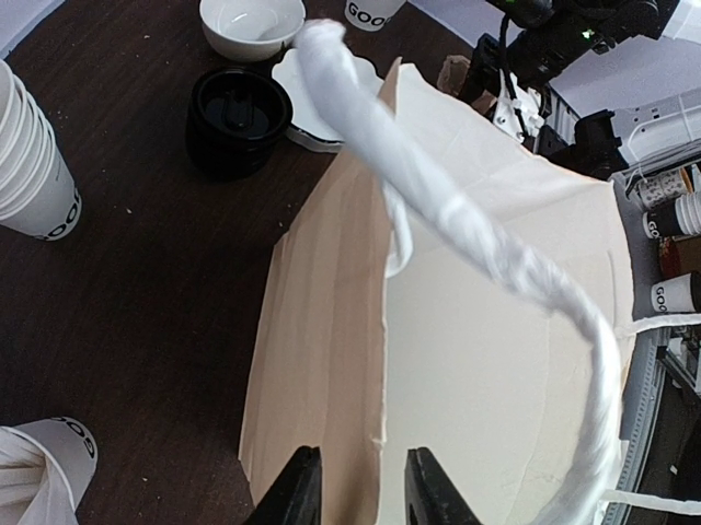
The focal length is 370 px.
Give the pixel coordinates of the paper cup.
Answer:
[372,11]

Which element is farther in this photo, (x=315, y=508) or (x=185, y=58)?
(x=185, y=58)

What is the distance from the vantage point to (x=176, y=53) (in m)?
0.336

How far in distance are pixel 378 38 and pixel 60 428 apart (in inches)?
22.72

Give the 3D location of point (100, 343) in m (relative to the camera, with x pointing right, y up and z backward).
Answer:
(-0.233, -0.063, -0.271)

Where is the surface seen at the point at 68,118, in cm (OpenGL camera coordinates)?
(-30.7, 16.3, -28.0)

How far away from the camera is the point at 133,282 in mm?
292

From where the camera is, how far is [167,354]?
0.294 m

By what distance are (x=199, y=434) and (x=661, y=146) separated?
24.23 inches

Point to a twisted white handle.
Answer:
(460, 219)

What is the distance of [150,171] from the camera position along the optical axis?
0.312 m

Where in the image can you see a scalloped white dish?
[312,93]

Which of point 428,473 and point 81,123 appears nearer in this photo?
point 428,473

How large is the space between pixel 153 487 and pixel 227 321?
17.8 centimetres

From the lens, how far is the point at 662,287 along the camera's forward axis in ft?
1.988

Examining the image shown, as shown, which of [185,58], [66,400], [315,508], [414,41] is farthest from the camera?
[414,41]

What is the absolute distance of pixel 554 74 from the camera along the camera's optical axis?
0.299 meters

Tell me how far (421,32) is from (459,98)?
209 millimetres

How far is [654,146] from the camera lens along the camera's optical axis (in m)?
0.348

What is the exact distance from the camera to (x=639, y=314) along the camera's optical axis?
1.946ft

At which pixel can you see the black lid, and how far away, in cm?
[236, 115], 28.6 cm
